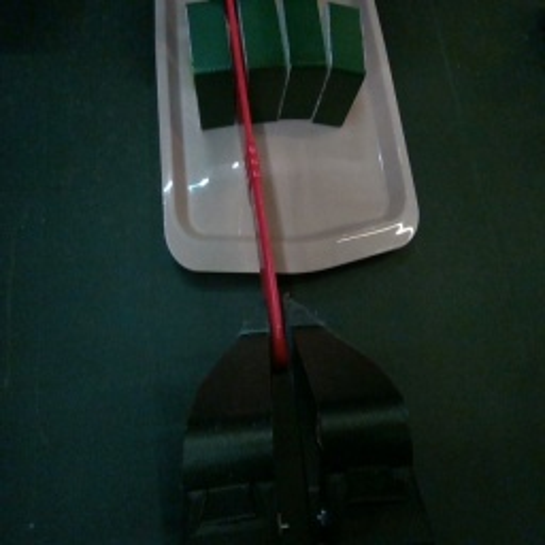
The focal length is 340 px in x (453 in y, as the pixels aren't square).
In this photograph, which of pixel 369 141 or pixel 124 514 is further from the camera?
pixel 369 141

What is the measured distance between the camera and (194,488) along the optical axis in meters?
0.07

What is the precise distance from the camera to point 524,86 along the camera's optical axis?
25.3 centimetres

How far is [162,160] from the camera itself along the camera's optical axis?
0.19 meters

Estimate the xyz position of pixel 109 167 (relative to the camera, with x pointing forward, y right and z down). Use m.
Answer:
(0.193, -0.095, -0.047)

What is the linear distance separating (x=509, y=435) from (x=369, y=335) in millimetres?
94

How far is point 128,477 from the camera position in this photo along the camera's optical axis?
0.16m

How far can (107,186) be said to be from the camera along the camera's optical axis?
190 mm

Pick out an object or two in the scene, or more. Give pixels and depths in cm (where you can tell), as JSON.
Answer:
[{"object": "pale tray", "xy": [288, 213], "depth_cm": 19.9}, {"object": "sushi roll", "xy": [284, 60]}, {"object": "red knife", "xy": [260, 192]}]

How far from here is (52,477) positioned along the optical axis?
15.7 centimetres

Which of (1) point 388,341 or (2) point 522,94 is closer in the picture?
(1) point 388,341

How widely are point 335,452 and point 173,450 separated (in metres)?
0.12

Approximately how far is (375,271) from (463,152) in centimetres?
9.9

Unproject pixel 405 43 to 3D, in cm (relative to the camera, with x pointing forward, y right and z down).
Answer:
(24.6, 9.8, -12.9)

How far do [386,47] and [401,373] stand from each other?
17.5 centimetres

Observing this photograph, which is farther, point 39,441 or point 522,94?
point 522,94

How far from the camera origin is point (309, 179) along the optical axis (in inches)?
8.13

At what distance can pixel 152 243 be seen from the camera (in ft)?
0.61
